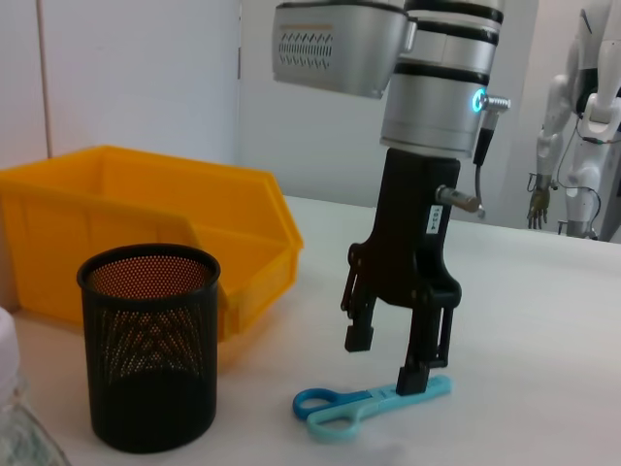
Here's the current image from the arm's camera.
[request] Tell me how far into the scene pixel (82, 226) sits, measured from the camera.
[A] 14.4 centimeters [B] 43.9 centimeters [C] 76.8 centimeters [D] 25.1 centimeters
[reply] B
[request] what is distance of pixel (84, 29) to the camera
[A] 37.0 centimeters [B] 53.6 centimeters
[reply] B
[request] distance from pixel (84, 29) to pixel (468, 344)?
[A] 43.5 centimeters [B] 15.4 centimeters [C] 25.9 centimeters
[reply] A
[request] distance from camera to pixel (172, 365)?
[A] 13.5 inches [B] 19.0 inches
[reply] A
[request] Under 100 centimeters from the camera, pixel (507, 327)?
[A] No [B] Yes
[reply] B
